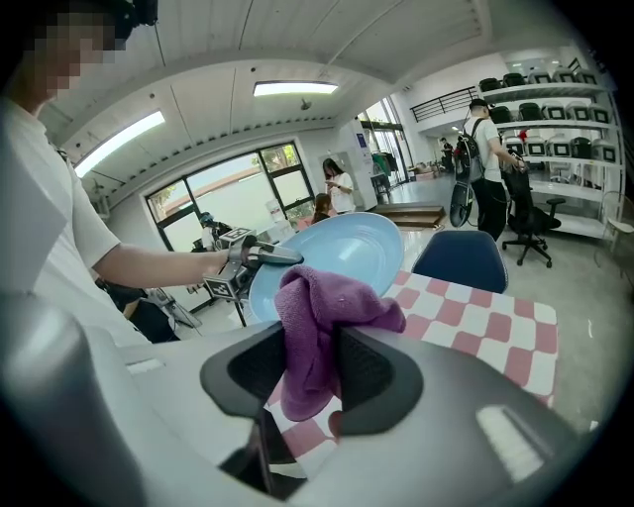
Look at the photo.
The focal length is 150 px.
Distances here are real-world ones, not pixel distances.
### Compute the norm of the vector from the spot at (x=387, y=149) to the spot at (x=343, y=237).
roughly 606 centimetres

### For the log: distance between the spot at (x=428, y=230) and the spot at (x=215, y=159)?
Estimated: 459 centimetres.

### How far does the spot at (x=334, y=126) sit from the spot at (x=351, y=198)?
~304 centimetres

